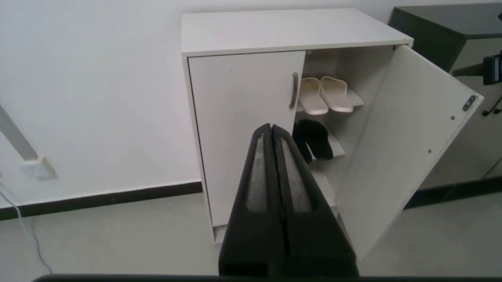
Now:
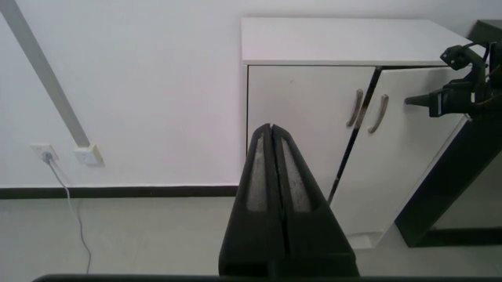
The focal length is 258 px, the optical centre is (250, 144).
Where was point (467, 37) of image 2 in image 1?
[388, 23]
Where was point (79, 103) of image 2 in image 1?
[19, 112]
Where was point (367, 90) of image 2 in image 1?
[301, 73]
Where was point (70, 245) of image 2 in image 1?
[26, 266]
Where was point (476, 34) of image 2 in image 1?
[396, 20]
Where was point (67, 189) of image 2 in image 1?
[18, 208]
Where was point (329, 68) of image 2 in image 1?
[263, 55]
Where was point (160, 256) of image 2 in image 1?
[128, 262]
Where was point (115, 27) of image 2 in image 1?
[50, 29]
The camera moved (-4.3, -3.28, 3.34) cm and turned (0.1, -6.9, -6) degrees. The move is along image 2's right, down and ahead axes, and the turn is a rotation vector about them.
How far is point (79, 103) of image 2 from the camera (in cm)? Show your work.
In image 1: (19, 112)
Lens distortion: small
Corrected for the turn = (19, 112) rotated by (-0.1, 6.9, 6) degrees = (74, 95)
Disparity in y = 95 − 103 = -8 px, too small to triangulate
Depth by eye ≈ 90.7 cm
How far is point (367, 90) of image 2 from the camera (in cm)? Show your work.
In image 1: (301, 73)
Lens distortion: small
Corrected for the turn = (301, 73) rotated by (-0.1, 6.9, 6) degrees = (342, 79)
Disparity in x = 342 − 367 = -25 px
Pixels from centre = 342 − 250 = 92 px
Depth = (focal length × move right − pixels from centre × move ahead) / disparity = (258 × (-4.3) − 92 × 3.34) / (-25) = (-1109.4 − 307.28) / (-25) = -1416.68 / (-25) = 56.7 cm
